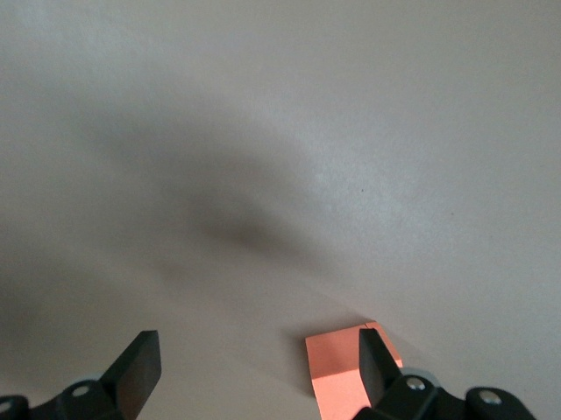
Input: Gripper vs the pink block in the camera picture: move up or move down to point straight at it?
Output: To be aimed dead at the pink block, I should move in my camera view down.
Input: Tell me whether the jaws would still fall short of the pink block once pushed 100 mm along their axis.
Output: no
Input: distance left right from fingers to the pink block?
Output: The off-center distance of the pink block from the gripper centerline is 50 mm right.
